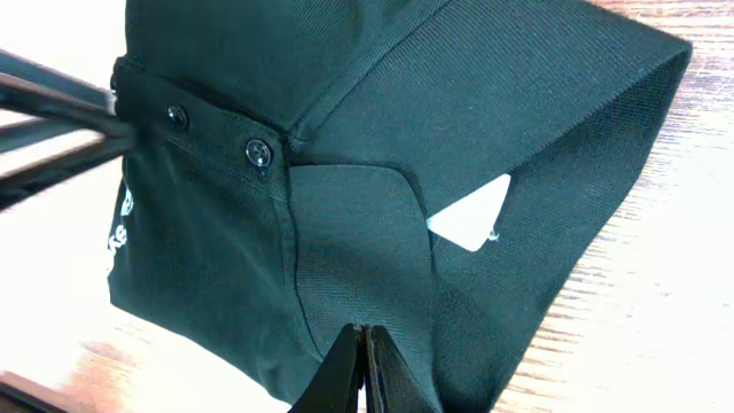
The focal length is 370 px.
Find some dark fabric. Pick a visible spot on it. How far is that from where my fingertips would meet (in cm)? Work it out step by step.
Where the fingertips would meet: at (362, 342), depth ≈ 9.5 cm
Dark fabric: at (406, 98), depth ≈ 15.9 cm
Forward = object depth - fingertip depth = 15.9 - 9.5 = 6.4 cm
Right of the fingertips ≈ 1.9 cm
Down from the fingertips ≈ -8.1 cm
Distance = √(forward² + right² + down²) = √(6.4² + 1.9² + (-8.1)²) = 10.5 cm
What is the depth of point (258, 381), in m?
0.232
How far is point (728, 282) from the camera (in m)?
0.146
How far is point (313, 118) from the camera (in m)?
0.176
